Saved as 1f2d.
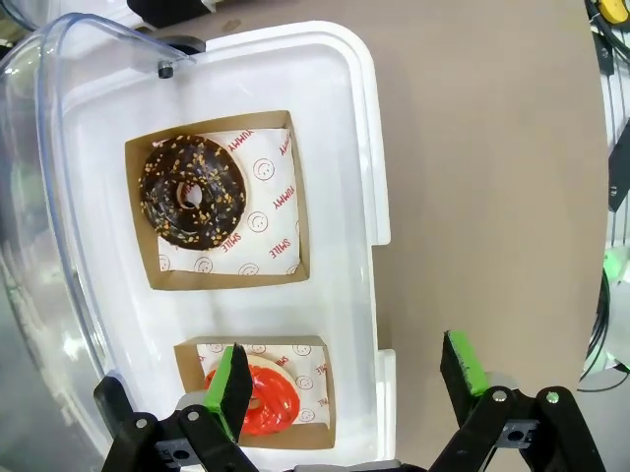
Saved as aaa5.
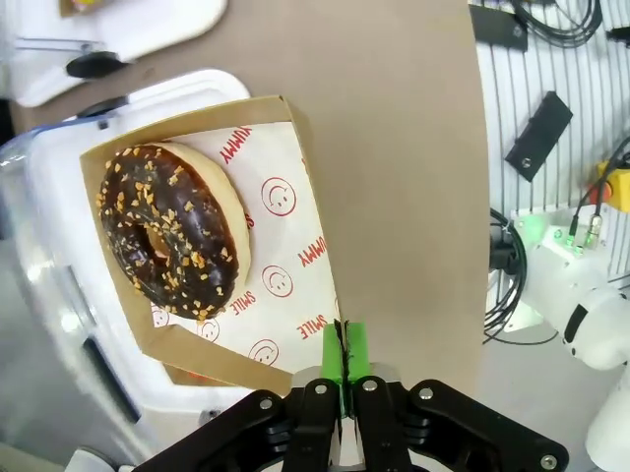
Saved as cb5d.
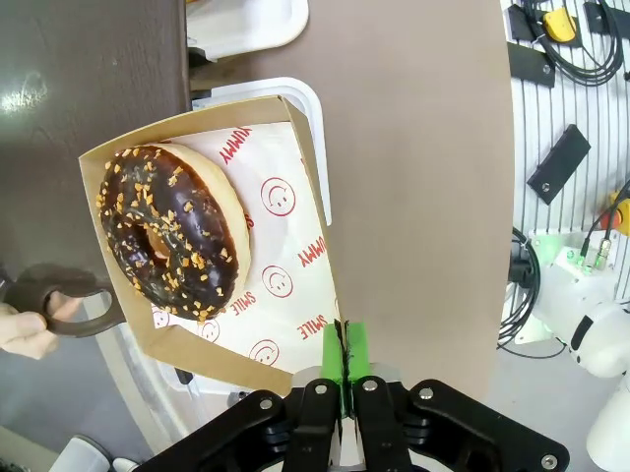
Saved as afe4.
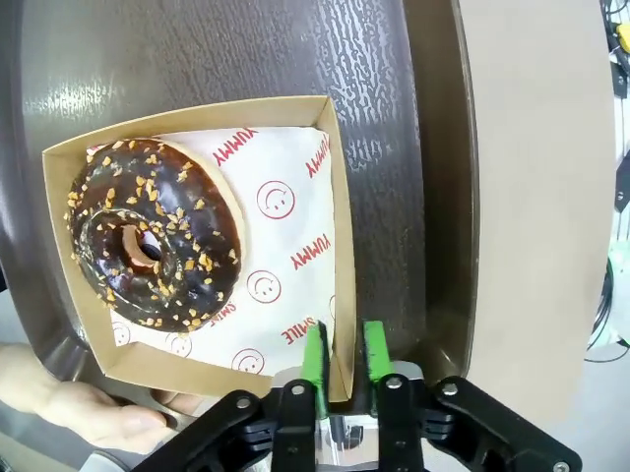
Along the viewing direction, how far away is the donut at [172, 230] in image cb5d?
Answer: approx. 138mm
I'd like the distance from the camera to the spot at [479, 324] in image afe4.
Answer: approx. 428mm
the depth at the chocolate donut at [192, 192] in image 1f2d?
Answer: approx. 278mm
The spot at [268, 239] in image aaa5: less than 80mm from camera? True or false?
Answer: false
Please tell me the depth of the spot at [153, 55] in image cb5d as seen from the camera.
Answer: approx. 209mm
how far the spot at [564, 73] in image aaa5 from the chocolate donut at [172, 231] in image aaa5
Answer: approx. 626mm
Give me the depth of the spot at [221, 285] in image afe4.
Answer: approx. 143mm
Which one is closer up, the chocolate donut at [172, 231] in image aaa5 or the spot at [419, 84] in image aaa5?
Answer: the chocolate donut at [172, 231] in image aaa5
